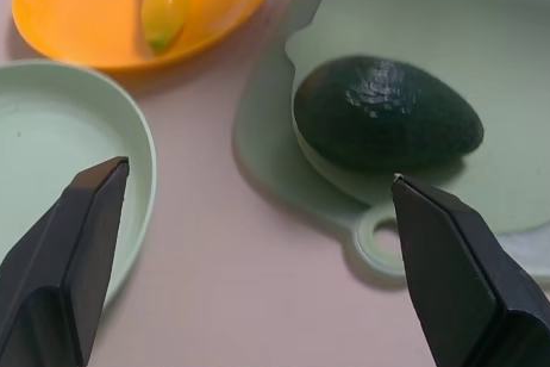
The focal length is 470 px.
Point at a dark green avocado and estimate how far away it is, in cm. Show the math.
Pixel: (376, 114)
Edge pixels: (294, 114), (475, 114)
Size in pixels = 475 − 294 = 181 px
Actual size ≈ 8.5 cm
Distance = focal length × actual size / size in pixels = 470 × 8.5 / 181 = 22.1 cm
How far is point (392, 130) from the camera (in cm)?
20.8
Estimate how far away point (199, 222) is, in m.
0.255
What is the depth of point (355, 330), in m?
0.212
